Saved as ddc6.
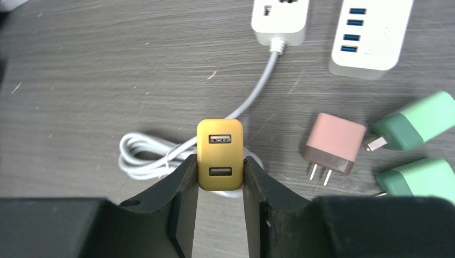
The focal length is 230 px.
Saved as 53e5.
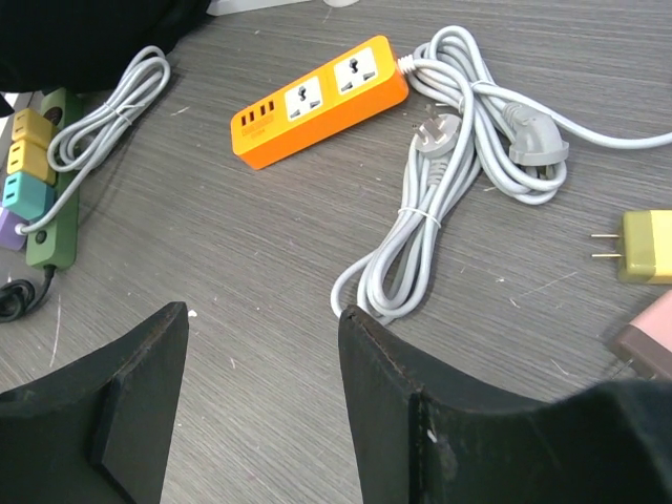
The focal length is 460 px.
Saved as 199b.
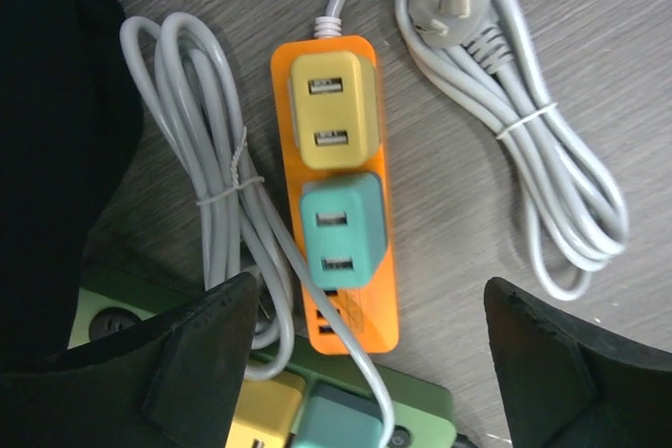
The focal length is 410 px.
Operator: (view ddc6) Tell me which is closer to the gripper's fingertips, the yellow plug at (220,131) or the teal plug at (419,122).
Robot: The yellow plug
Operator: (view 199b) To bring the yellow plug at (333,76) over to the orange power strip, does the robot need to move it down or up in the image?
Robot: Down
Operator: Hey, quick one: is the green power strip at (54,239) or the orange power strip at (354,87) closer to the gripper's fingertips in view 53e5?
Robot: The orange power strip
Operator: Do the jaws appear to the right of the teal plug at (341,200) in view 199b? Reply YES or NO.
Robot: YES
